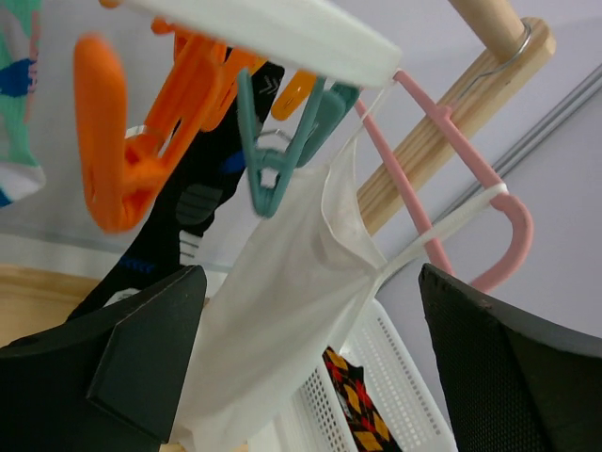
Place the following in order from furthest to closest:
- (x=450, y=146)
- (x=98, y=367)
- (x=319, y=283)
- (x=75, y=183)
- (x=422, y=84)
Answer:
(x=422, y=84), (x=75, y=183), (x=319, y=283), (x=450, y=146), (x=98, y=367)

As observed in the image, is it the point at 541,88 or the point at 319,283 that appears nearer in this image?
the point at 319,283

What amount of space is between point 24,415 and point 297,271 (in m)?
0.354

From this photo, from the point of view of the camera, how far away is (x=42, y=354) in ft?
0.203

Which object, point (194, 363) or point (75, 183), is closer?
point (194, 363)

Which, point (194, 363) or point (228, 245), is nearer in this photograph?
point (194, 363)

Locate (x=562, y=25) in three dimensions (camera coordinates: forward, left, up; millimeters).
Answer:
(668, -472, 368)

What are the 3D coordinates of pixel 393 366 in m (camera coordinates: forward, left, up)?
(0.754, -0.181, -0.289)

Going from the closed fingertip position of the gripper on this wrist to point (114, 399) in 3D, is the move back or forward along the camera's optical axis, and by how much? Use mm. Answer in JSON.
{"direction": "back", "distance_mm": 66}

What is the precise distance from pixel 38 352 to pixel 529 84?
90.1 cm

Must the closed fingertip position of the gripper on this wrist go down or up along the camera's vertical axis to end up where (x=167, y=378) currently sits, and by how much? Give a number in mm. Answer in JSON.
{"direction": "down", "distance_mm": 28}

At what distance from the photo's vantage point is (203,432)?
38.8 cm

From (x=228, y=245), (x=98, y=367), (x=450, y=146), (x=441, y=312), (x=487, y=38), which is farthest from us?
(x=228, y=245)

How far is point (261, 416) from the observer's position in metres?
0.349

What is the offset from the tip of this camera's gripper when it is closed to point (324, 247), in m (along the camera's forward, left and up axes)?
(0.226, -0.019, -0.002)

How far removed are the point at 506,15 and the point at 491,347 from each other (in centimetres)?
27.8

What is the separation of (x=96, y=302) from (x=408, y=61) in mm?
567

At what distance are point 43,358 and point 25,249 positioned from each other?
59.5 cm

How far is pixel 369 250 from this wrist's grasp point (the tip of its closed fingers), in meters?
0.186

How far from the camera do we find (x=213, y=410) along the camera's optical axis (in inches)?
15.14

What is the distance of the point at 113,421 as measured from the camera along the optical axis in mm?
83

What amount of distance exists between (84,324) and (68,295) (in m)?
0.489

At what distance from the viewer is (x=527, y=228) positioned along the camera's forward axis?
210 millimetres

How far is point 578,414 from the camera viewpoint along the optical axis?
0.197ft

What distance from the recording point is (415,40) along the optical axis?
1.880 feet

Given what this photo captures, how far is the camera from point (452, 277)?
125 mm

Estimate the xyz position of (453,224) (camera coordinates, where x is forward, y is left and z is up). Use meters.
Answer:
(0.262, -0.106, 0.001)
